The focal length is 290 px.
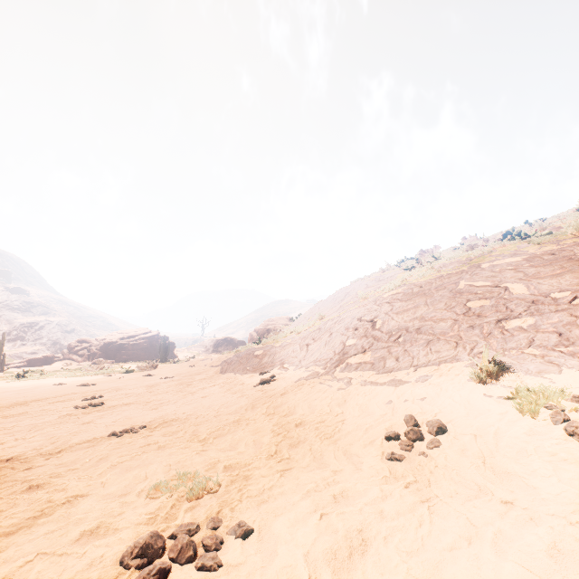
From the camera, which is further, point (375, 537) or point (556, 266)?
point (556, 266)

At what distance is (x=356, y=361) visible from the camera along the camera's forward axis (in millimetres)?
6660

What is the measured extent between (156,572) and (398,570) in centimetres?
140

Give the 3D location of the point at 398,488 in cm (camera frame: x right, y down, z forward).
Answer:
(93, 170, 247)

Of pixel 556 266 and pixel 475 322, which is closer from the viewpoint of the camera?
pixel 475 322

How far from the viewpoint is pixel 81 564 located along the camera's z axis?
1.87 metres

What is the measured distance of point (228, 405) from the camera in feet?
21.4

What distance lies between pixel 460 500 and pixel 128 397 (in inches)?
360

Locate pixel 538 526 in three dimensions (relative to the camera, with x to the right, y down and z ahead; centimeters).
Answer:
(163, 154, 189)

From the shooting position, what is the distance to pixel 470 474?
8.19ft

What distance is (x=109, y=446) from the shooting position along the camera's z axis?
423 cm

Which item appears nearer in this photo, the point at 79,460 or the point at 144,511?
the point at 144,511

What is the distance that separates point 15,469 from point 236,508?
3.12 meters

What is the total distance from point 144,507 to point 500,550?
270 centimetres

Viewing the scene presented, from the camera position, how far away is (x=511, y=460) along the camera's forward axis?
2551mm

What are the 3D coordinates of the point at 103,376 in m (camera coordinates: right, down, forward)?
(-10.50, 4.93, 16.34)

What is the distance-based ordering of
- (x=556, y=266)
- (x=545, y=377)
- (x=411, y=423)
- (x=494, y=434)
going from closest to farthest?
(x=494, y=434)
(x=411, y=423)
(x=545, y=377)
(x=556, y=266)

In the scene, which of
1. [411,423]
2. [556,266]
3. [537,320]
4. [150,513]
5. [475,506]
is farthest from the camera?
[556,266]

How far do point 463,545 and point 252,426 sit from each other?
11.2ft

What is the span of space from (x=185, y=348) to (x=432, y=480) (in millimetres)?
57247

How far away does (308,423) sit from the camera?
4.43 m

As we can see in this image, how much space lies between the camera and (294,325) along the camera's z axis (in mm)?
17156

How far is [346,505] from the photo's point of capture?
2387mm
